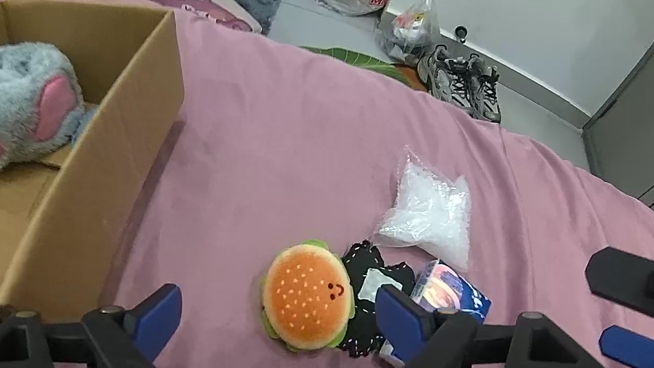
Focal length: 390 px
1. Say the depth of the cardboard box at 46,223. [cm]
12.6cm
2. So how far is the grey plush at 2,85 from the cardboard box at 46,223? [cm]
12.8cm
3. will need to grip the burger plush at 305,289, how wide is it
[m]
0.048m
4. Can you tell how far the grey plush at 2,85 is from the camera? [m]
0.186m
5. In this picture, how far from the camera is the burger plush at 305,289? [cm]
20.1cm
